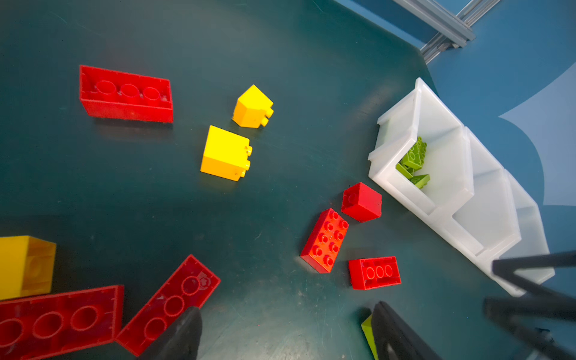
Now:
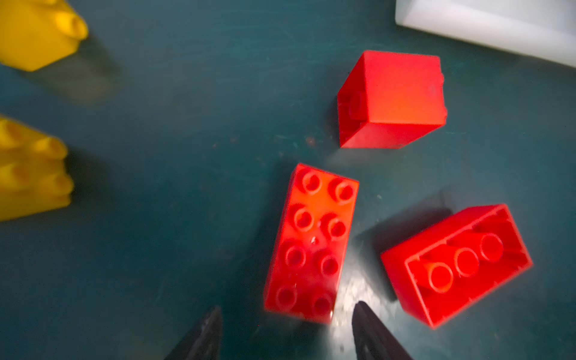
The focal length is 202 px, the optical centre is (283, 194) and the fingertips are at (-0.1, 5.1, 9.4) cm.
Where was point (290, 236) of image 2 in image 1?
[324, 231]
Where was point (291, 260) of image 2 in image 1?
[323, 239]
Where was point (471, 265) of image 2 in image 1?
[381, 273]
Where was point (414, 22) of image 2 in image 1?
[375, 180]
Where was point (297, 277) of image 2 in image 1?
[323, 247]
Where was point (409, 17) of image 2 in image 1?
[374, 177]
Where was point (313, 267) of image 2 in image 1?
[329, 246]
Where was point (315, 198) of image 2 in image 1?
[335, 221]
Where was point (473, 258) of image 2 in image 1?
[382, 271]
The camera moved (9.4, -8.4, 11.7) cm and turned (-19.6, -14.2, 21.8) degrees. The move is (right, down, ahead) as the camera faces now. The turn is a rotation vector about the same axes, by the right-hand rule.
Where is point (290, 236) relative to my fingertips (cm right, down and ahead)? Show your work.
In image 1: (324, 231)
Lens distortion: small
Corrected for the turn = (324, 231) rotated by (19.6, 14.2, -21.8) degrees = (379, 133)
Parallax in y = 133 - 236 = -103 px
Pixels from centre = 133 - 194 = -61 px
Depth = (focal length * move down - pixels from centre * move ahead) / parallax = (202 * (-8.4) - (-61) * 11.7) / (-103) = (-1696.8 - (-713.7)) / (-103) = -983.1 / (-103) = 9.5 cm
Right of the camera: about 0.3 cm
Down from the camera: about 1.8 cm
From the fingertips = (right, down, depth) - fingertips = (0.3, 1.8, 9.5) - (-0.1, 5.1, 9.4) = (0.4, -3.3, 0.1) cm
Between the fingers? no
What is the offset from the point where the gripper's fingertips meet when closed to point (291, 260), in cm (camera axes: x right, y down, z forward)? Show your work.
In image 1: (323, 239)
Lens distortion: small
Corrected for the turn = (323, 239) rotated by (19.6, 14.2, -21.8) degrees = (380, 141)
Parallax in y = 141 - 260 = -119 px
Pixels from centre = 141 - 194 = -53 px
Depth = (focal length * move down - pixels from centre * move ahead) / parallax = (202 * (-8.4) - (-53) * 11.7) / (-119) = (-1696.8 - (-620.1)) / (-119) = -1076.7 / (-119) = 9.0 cm
Right of the camera: about 0.4 cm
Down from the camera: about 2.7 cm
From the fingertips = (right, down, depth) - fingertips = (0.4, 2.7, 9.0) - (-0.1, 5.1, 9.4) = (0.5, -2.4, -0.4) cm
Between the fingers? no
